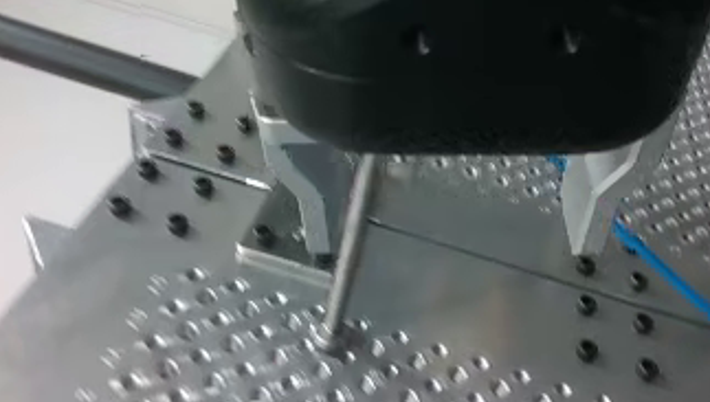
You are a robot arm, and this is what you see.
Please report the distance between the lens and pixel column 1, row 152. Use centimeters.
approx. 136.1 centimeters
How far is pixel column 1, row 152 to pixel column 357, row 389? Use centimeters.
approx. 128.4 centimeters
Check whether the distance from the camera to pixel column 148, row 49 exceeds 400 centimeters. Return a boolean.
false
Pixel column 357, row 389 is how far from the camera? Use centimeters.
approx. 29.2 centimeters
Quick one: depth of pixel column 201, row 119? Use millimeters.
approx. 407 millimeters
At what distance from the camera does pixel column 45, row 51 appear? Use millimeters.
approx. 483 millimeters
